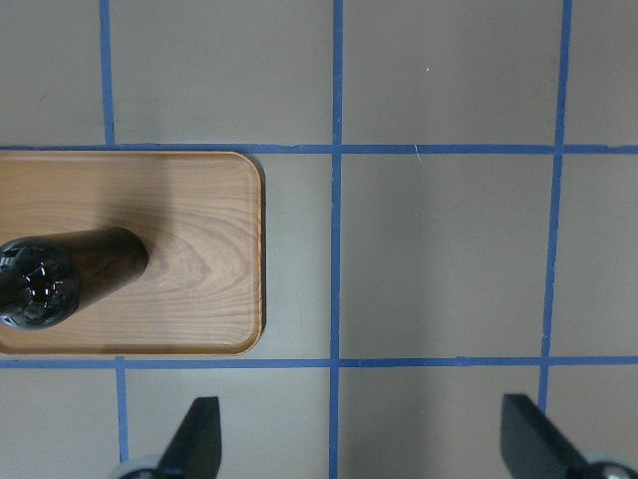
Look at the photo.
Is the camera more than 30cm away from the spot at pixel (248, 40)? Answer: yes
Measure the straight-line distance from the spot at pixel (432, 219) to the spot at pixel (540, 33). Answer: 22.6cm
Depth to the spot at pixel (432, 219), please. Answer: 51.0cm
How far back from the lens is the spot at pixel (347, 183)? Answer: 50.4cm
How far is the spot at pixel (613, 207) from me, looking through this camera? Answer: 51.3cm
